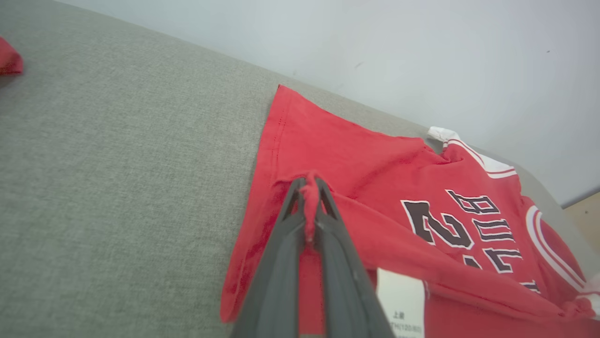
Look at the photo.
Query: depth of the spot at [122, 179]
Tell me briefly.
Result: Roughly 5.3 inches from the viewpoint.
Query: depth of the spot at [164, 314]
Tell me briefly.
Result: Roughly 4.2 inches from the viewpoint.
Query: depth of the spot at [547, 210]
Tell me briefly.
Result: Roughly 16.1 inches from the viewpoint.
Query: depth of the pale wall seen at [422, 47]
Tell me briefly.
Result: Roughly 17.7 inches from the viewpoint.
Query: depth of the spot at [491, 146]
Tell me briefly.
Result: Roughly 26.1 inches from the viewpoint.
